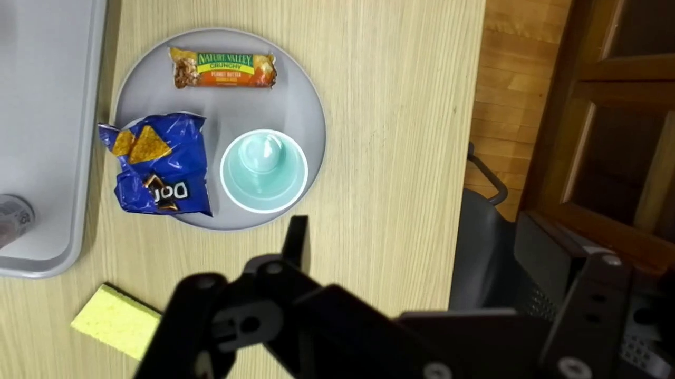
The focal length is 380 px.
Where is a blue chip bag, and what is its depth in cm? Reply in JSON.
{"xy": [169, 163], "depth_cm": 46.0}
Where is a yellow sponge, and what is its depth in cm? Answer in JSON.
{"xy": [118, 323], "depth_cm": 53.2}
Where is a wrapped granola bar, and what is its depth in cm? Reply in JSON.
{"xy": [224, 68], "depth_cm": 46.4}
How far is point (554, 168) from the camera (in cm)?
127.9
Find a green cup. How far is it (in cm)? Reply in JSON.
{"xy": [264, 179], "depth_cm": 51.6}
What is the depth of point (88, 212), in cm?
50.5
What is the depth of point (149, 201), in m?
0.46
